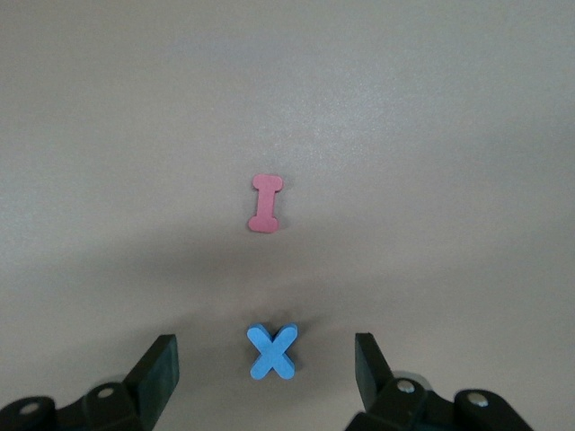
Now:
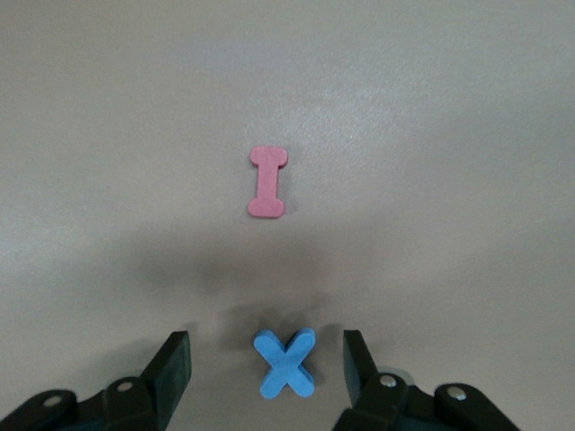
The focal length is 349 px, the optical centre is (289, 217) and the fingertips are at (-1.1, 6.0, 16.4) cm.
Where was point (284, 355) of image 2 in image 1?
[271, 344]
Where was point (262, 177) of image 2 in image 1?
[262, 199]
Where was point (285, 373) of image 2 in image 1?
[271, 359]
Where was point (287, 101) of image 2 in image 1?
[286, 137]
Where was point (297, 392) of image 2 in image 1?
[280, 375]
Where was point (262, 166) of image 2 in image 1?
[262, 190]
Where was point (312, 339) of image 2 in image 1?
[294, 333]
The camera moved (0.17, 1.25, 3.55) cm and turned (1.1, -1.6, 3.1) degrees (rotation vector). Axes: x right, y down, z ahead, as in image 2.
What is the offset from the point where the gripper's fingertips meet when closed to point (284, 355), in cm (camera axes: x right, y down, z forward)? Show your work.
Match in image 1: (271, 344)
Lens distortion: small
Without the rotation = (271, 344) rotated by (-1.1, 1.6, -3.1) degrees = (288, 352)
Disparity in x = 288 - 284 = 4 px, too small to triangulate
Depth ≈ 16.3 cm
Right of the camera = (x - centre x) × depth / focal length = (284 - 289) × 16.3 / 349 = -0.2 cm
Down from the camera = (y - centre y) × depth / focal length = (355 - 217) × 16.3 / 349 = 6.4 cm
Offset = (right, down, depth) - fingertips = (-0.2, 6.4, 16.3) - (-1.1, 6.0, 16.4) = (0.9, 0.4, -0.1) cm
Between the fingers? yes
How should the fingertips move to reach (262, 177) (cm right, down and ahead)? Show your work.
Match in image 1: (262, 199)
Lens distortion: small
Without the rotation = (262, 199) rotated by (-1.1, 1.6, -3.1) degrees = (271, 207)
Disparity in y = 207 - 177 = 30 px
Pixels from centre = 207 - 217 = -10 px
Depth = (focal length × move down - pixels from centre × move ahead) / disparity = (349 × 1.25 - (-10) × 3.55) / 30 = (436.25 - (-35.5)) / 30 = 471.75 / 30 = 15.7 cm
Right of the camera = (x - centre x) × depth / focal length = (262 - 289) × 15.7 / 349 = -1.2 cm
Down from the camera = (y - centre y) × depth / focal length = (177 - 217) × 15.7 / 349 = -1.8 cm
Offset = (right, down, depth) - fingertips = (-1.2, -1.8, 15.7) - (-1.1, 6.0, 16.4) = (-0.1, -7.8, -0.7) cm
Between the fingers? no
